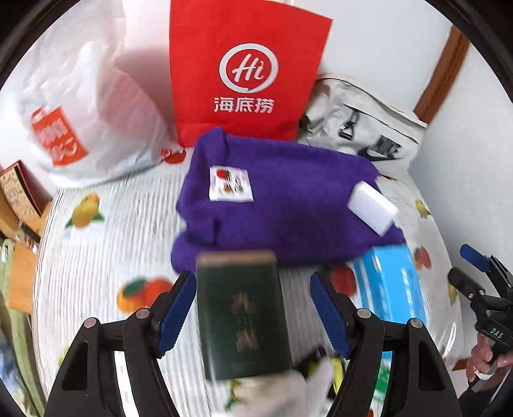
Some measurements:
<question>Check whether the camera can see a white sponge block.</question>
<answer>Yes</answer>
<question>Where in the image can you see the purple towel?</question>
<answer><282, 199></answer>
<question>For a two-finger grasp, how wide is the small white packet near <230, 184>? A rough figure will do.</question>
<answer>6 cm</answer>
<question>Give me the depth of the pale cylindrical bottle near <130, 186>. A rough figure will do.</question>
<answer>I can't find the pale cylindrical bottle in this picture.</answer>
